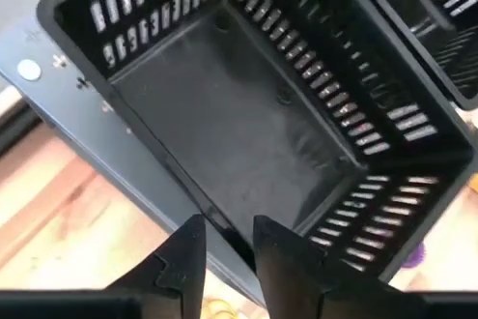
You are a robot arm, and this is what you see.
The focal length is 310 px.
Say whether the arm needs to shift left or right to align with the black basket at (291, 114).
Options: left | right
right

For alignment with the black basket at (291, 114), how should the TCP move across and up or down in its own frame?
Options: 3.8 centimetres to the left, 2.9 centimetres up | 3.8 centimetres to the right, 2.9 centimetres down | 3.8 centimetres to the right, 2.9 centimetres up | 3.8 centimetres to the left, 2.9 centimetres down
3.8 centimetres to the right, 2.9 centimetres up

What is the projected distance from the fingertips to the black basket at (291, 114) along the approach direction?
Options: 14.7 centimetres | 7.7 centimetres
7.7 centimetres

